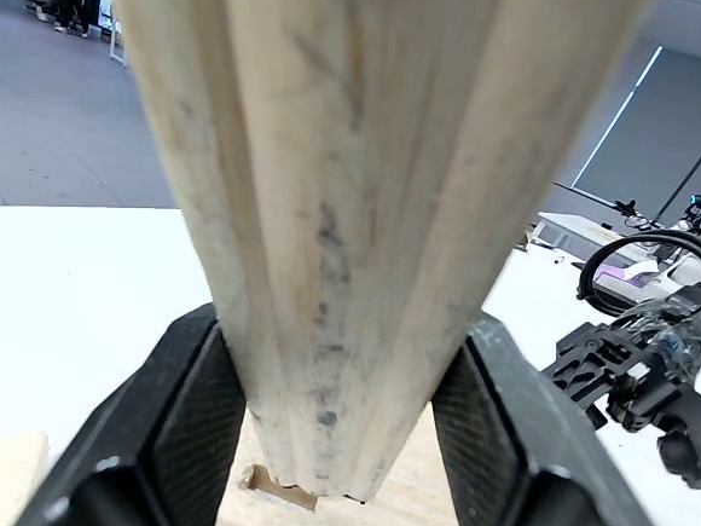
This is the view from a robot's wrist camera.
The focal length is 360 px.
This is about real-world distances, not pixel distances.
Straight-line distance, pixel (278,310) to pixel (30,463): 17 centimetres.
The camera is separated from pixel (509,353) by 6 centimetres.
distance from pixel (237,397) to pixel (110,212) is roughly 41 centimetres
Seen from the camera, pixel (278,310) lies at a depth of 6 centimetres.
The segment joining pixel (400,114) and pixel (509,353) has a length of 5 centimetres.
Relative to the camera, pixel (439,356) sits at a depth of 6 centimetres.
